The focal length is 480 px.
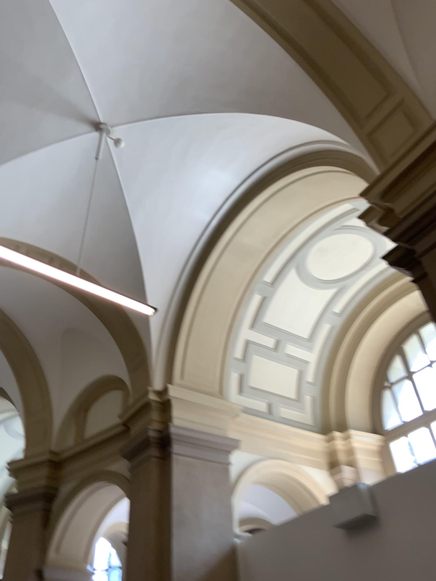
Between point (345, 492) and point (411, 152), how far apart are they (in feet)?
9.91

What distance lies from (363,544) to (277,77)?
4.27 meters

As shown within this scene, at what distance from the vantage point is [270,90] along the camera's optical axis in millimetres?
4684

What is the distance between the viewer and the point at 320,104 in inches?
173

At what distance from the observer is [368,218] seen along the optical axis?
152 inches

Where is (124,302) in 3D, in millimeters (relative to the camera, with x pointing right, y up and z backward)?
(-811, -110, -4160)

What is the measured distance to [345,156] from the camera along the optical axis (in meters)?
4.48

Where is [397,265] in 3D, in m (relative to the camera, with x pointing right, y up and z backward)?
(1.37, 0.18, -3.69)

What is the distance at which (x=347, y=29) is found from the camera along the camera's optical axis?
409 centimetres

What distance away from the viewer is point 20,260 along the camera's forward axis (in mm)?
3758

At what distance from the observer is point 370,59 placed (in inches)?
158

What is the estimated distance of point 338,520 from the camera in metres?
4.28

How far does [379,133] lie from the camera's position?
3977mm

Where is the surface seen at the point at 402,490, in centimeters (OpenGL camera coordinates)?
(152, -167, -401)
